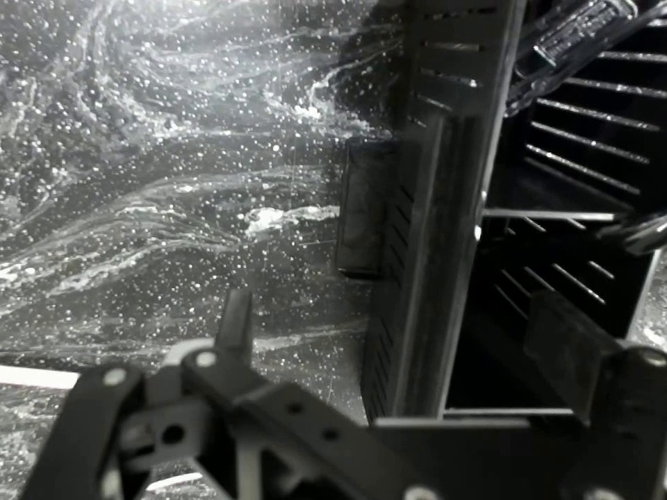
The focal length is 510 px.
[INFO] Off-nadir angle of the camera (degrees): 24
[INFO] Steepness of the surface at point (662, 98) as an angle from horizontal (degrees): 83
